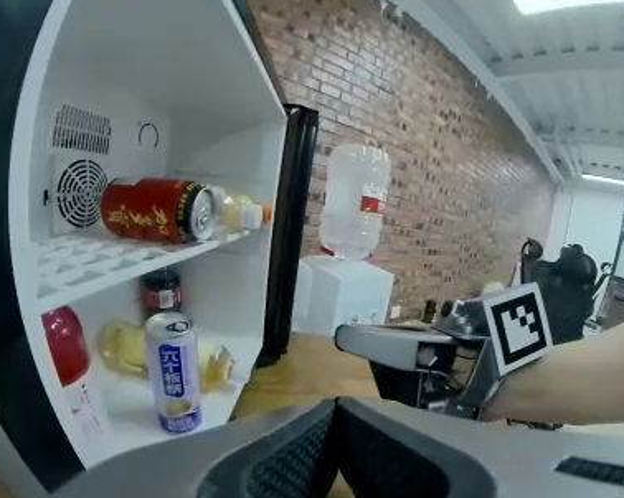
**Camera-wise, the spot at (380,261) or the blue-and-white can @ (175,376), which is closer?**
The blue-and-white can @ (175,376).

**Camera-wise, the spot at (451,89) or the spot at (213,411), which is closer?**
The spot at (213,411).

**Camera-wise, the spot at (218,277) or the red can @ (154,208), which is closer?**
The red can @ (154,208).

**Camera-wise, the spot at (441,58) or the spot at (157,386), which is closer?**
The spot at (157,386).

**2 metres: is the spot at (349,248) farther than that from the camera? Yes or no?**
No.

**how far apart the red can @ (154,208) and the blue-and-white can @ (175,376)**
Around 0.170 metres.

